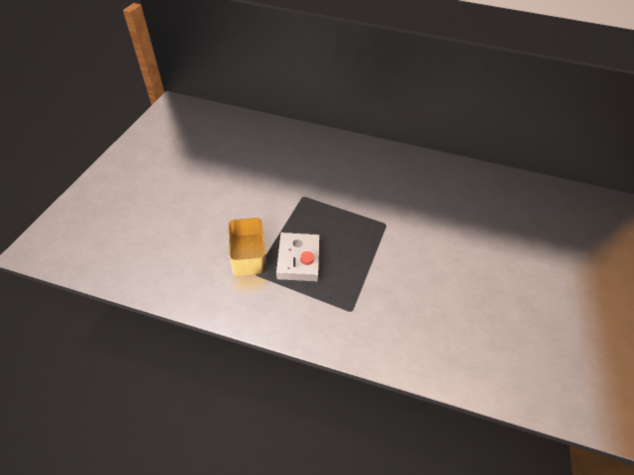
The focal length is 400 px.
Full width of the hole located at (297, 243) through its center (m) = 0.03
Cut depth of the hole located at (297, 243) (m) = 0.02
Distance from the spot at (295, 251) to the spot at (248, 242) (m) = 0.16
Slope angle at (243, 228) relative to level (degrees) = 90
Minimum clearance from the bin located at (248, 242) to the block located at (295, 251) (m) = 0.03
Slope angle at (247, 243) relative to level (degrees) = 0
